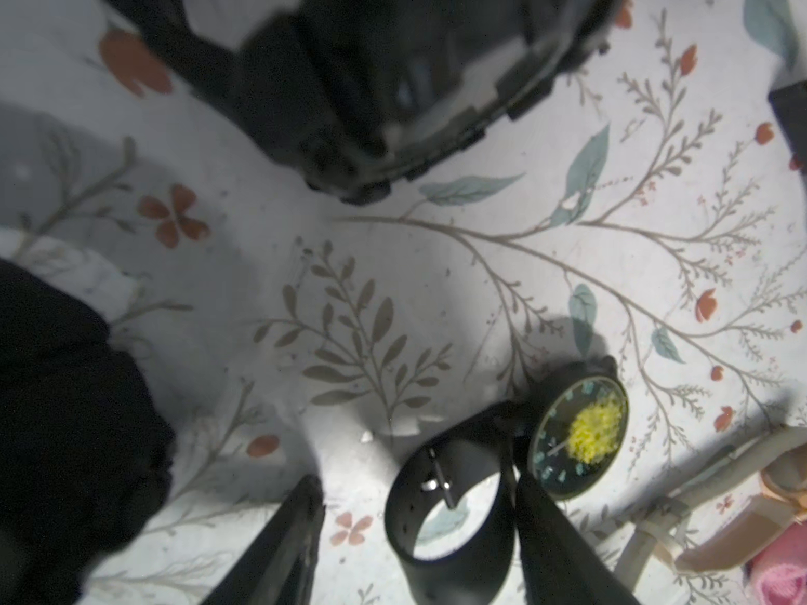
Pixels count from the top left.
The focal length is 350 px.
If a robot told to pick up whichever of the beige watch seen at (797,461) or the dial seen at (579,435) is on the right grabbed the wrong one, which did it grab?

the dial

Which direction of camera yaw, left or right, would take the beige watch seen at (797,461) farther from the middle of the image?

left

